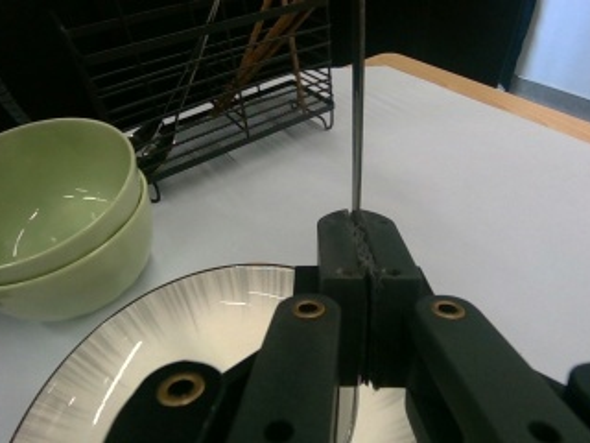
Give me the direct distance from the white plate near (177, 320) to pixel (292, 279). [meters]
About 0.069 m

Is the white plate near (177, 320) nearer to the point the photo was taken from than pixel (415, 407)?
No

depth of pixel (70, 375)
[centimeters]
About 20.2 cm

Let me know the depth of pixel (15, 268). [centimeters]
About 20.5 cm

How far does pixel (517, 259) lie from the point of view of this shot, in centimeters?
About 27.0 cm

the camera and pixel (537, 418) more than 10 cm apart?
No

